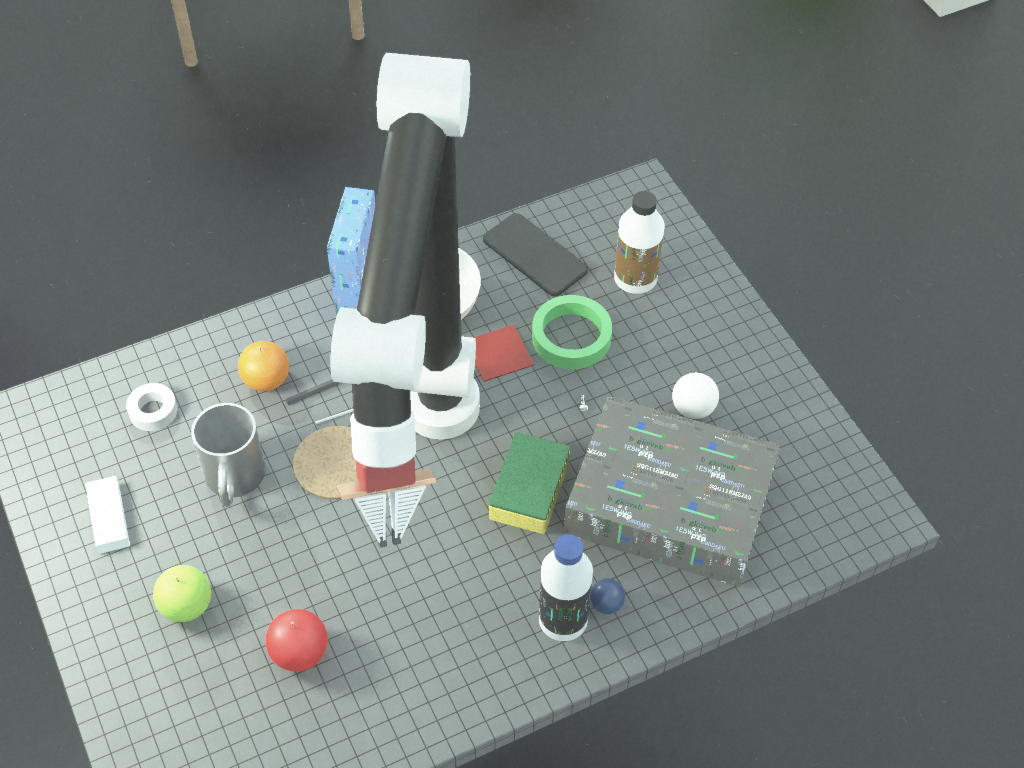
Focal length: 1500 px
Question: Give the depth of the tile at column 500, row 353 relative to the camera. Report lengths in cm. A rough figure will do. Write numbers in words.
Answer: one hundred ninety-one centimetres

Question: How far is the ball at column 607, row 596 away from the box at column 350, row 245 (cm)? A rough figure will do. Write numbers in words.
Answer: fifty-two centimetres

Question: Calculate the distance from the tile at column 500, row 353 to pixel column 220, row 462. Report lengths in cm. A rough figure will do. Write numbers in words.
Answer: thirty-nine centimetres

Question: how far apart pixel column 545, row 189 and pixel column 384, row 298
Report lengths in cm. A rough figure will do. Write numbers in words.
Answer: one hundred seventy-eight centimetres

